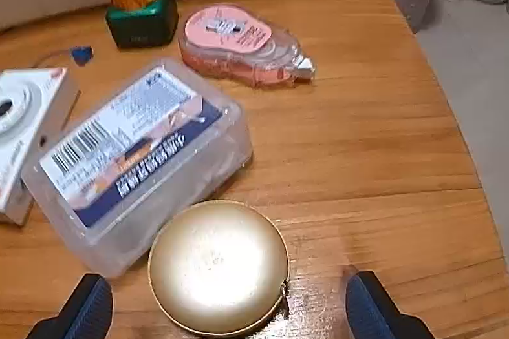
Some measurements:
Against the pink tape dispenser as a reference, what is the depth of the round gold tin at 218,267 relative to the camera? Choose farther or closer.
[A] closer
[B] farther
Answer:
A
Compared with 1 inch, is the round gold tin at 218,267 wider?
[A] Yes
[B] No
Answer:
A
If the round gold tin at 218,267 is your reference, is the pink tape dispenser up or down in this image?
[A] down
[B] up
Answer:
B
